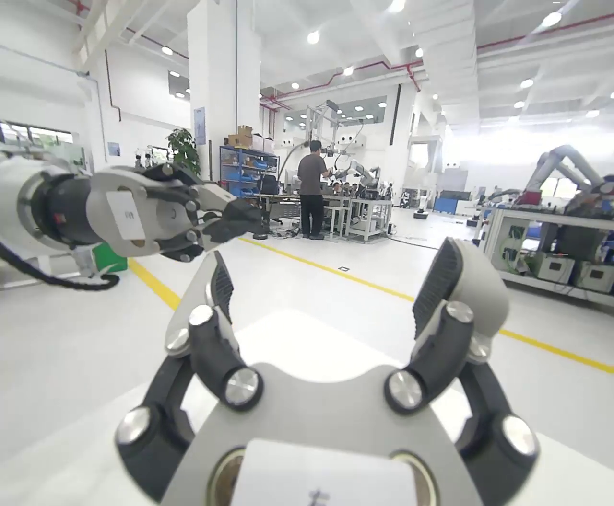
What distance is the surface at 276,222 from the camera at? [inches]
It's 173.6 in away.
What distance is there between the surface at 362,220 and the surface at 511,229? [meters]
It comes to 2.208 m.
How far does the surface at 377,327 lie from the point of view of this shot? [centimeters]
It's about 161.3 cm away.
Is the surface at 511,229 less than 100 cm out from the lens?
No
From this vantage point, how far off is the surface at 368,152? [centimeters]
Around 670.2 cm.
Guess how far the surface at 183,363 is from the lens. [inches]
The depth is 2.9 in.
